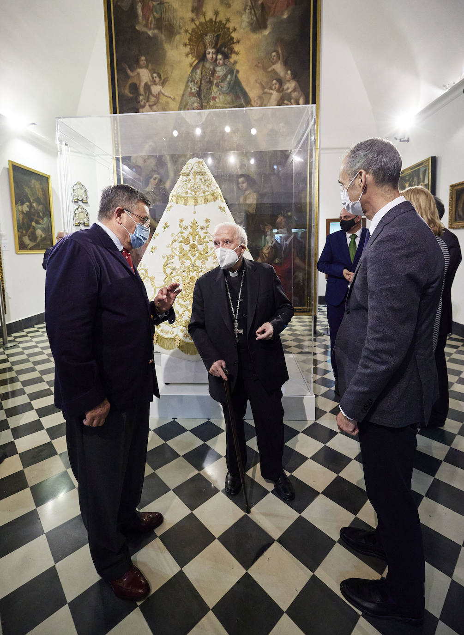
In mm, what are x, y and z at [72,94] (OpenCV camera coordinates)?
(-3526, -4931, 6848)

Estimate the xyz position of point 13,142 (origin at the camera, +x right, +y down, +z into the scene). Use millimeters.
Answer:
(-4825, -3853, 6820)

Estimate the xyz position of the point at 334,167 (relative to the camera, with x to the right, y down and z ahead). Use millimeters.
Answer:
(2847, -4181, 8633)

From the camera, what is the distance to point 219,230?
6.59ft

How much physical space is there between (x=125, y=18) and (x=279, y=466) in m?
7.93

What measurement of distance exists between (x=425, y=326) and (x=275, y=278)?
1131 mm

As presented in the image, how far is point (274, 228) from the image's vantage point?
3596mm

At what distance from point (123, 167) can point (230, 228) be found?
2183 millimetres

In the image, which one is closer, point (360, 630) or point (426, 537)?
point (360, 630)

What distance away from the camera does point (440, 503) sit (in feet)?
6.92

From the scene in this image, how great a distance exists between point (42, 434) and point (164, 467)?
1.42m

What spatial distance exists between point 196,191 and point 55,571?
299 cm

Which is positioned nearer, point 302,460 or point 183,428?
point 302,460

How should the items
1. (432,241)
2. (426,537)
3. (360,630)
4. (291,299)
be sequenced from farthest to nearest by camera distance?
(291,299) > (426,537) > (360,630) > (432,241)

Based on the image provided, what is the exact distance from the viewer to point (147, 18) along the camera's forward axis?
5.79m

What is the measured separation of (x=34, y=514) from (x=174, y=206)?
8.89 feet

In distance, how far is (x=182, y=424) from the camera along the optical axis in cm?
318

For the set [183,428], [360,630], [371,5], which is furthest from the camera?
[371,5]

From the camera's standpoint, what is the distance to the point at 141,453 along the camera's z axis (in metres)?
1.78

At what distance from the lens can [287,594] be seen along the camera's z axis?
5.07 feet

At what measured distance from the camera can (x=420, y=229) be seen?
1110 mm

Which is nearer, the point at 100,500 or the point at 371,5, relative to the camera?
the point at 100,500

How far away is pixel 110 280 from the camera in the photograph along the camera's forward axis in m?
1.42
